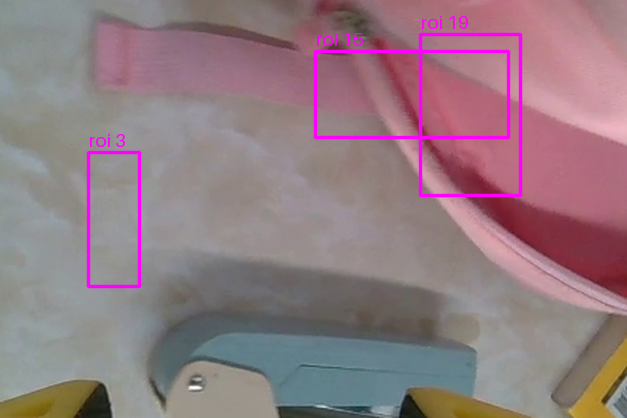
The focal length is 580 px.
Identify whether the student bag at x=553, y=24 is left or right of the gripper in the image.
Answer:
Right
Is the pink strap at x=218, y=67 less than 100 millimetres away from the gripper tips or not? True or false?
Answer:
False
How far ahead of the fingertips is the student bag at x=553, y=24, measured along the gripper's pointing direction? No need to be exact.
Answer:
95 millimetres
